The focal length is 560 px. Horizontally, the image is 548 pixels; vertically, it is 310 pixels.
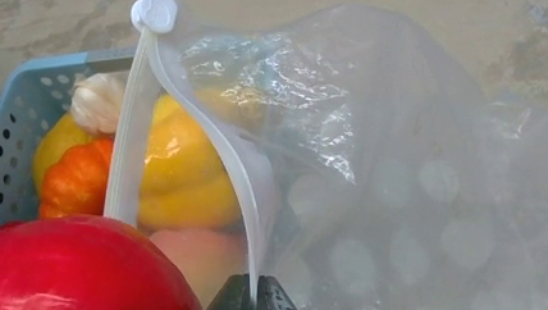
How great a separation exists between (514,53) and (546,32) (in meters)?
0.03

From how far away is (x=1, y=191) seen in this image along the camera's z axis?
0.39 m

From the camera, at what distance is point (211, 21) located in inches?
20.40

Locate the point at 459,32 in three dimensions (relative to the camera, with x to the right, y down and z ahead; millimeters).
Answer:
(145, -96, 439)

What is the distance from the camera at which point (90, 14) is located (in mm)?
568

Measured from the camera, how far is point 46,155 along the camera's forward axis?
402mm

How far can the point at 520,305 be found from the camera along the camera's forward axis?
307 mm

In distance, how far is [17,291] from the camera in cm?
11.4

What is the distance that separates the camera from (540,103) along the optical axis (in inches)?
15.28

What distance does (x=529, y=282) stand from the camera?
1.030ft

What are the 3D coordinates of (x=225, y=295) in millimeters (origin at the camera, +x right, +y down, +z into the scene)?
(-10, 30, 119)

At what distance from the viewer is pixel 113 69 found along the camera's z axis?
401 mm

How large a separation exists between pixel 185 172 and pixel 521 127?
0.23 metres

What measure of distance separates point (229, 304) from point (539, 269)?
0.26m

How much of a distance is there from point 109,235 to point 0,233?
2.5cm

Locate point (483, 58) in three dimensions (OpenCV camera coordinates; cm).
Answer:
(15.7, -7.3, 42.0)
